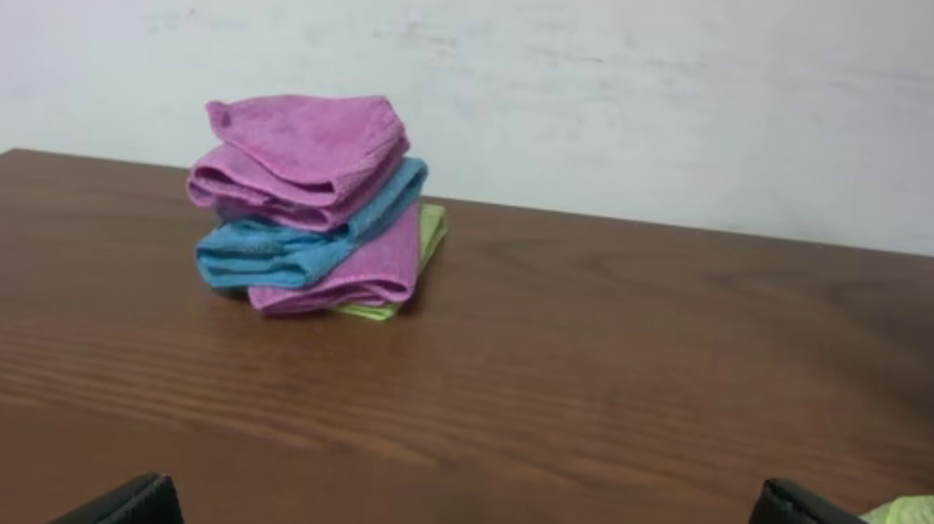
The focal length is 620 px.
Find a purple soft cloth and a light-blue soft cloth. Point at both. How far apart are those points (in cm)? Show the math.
Purple soft cloth: pixel (372, 279), depth ~ 40.8 cm
Light-blue soft cloth: pixel (254, 252), depth ~ 40.5 cm
Gap across the image ~ 7.9 cm
Depth gap = 40.8 - 40.5 = 0.3 cm
Total distance = sqrt(gap across the image**2 + depth gap**2) = sqrt(7.9**2 + 0.3**2) = 7.9 cm
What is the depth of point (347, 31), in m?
0.60
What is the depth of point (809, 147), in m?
0.58
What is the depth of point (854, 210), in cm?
60.3
